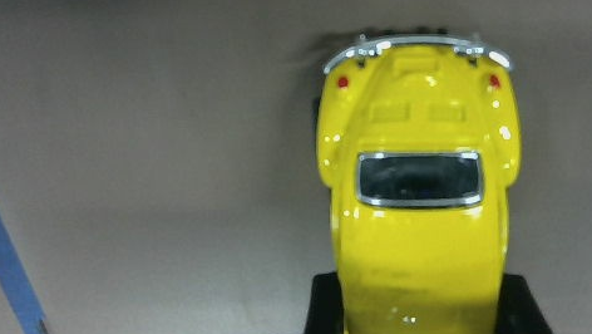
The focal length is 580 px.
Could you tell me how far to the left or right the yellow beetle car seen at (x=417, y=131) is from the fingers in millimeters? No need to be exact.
Left 3mm.
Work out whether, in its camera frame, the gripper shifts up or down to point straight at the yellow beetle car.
Up.
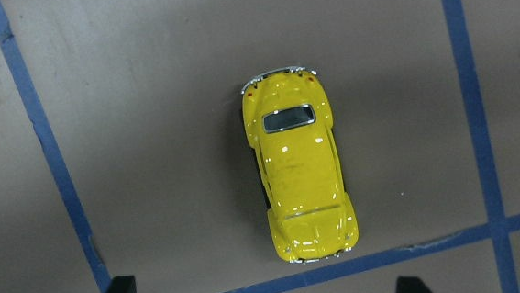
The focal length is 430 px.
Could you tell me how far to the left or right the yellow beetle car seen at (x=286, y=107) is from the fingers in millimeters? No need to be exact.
Right 16mm.
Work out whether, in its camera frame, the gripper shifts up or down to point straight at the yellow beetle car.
Up.
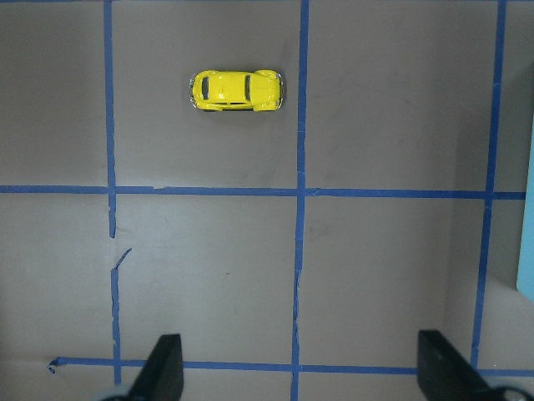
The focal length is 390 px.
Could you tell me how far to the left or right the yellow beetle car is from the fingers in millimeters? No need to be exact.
Left 72mm.
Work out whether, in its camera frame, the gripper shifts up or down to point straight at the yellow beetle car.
Up.
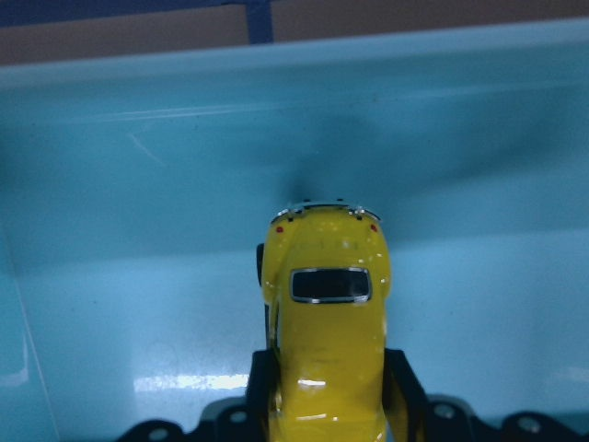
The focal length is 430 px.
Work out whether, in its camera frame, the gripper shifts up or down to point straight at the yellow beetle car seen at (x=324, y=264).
Up.
